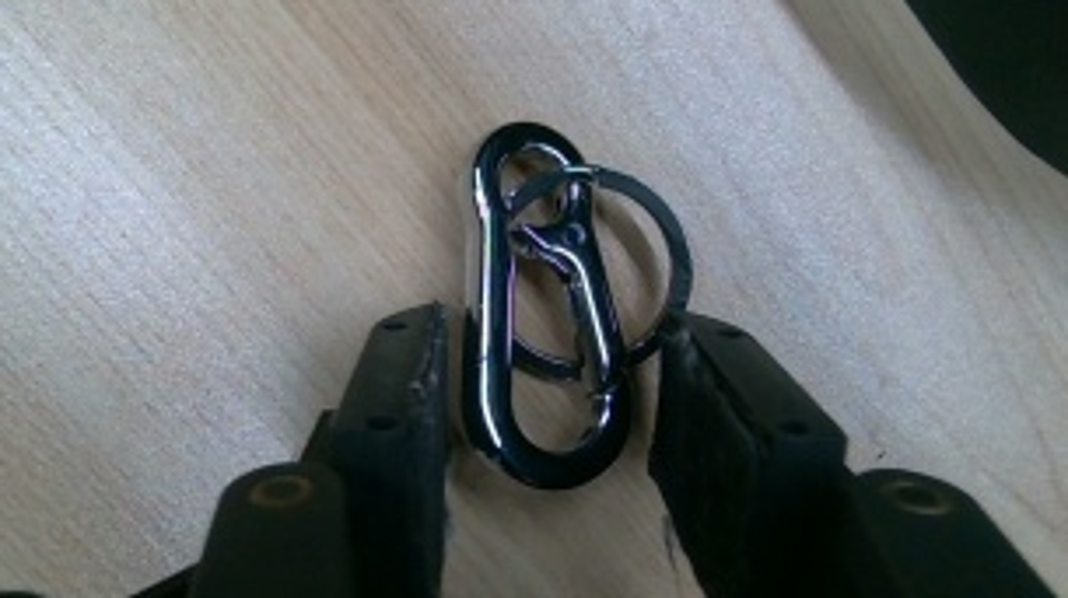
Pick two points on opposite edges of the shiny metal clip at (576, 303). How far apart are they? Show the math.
True size ~ 4.1 cm
Edge pixels: (565, 489), (585, 164)
Apparent size = sqrt((585 - 565)**2 + (489 - 164)**2) = 326 px
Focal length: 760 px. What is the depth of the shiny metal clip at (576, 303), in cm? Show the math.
Distance = focal length * true size / apparent size = 760 * 4.1 / 326 = 9.6 cm
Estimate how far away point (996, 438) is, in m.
0.117
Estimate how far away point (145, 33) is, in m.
0.102
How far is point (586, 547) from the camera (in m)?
0.114
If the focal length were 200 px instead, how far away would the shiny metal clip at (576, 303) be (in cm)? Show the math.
Distance = focal length * true size / apparent size = 200 * 4.1 / 326 = 2.5 cm
